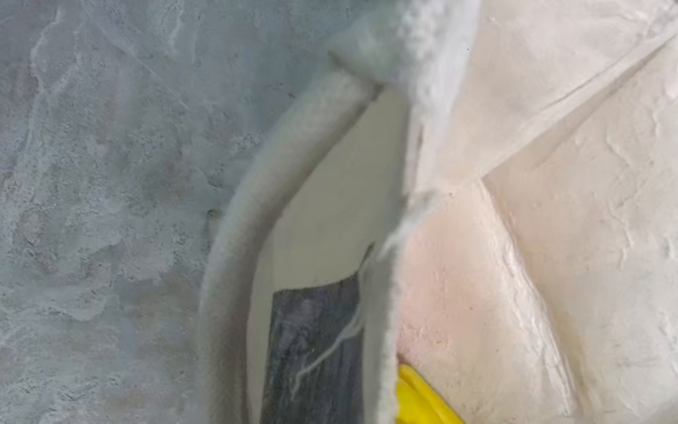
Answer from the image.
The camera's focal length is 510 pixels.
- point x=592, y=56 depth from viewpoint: 17.4 cm
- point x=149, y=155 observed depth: 36.4 cm
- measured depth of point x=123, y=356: 29.8 cm
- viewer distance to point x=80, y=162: 34.4 cm
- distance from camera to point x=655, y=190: 21.6 cm
